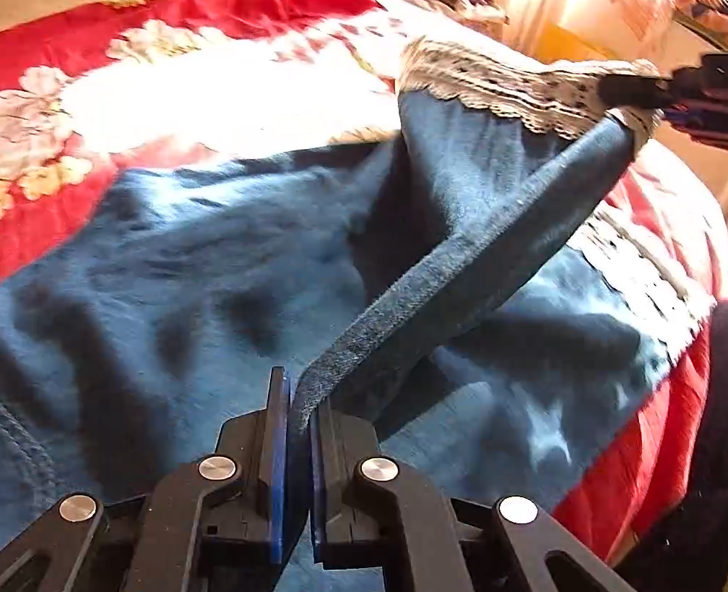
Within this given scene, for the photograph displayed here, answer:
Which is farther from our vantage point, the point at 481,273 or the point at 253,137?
the point at 253,137

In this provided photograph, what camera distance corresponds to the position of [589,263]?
0.795 ft

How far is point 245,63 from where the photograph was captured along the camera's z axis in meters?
0.348

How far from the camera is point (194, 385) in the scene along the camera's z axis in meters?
0.138

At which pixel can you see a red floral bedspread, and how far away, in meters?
(22,54), 0.279 meters

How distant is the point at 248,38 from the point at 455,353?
15.38 inches

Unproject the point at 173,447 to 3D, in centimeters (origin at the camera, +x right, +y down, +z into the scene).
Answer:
(-5.7, 4.7, 12.2)

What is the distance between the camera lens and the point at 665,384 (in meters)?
0.208

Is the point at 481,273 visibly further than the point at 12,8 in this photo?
No

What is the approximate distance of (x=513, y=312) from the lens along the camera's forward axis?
0.654 ft

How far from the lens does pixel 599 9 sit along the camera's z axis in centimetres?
126.2

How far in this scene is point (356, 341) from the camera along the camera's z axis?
0.108 meters

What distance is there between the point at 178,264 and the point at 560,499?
7.30 inches

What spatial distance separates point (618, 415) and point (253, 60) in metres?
0.388

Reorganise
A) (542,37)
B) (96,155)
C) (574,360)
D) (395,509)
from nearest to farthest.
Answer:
(395,509) → (574,360) → (96,155) → (542,37)

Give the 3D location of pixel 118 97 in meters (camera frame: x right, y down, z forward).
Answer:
(-0.175, -0.146, 0.266)

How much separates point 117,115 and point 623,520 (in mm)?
378

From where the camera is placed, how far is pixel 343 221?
20.1cm
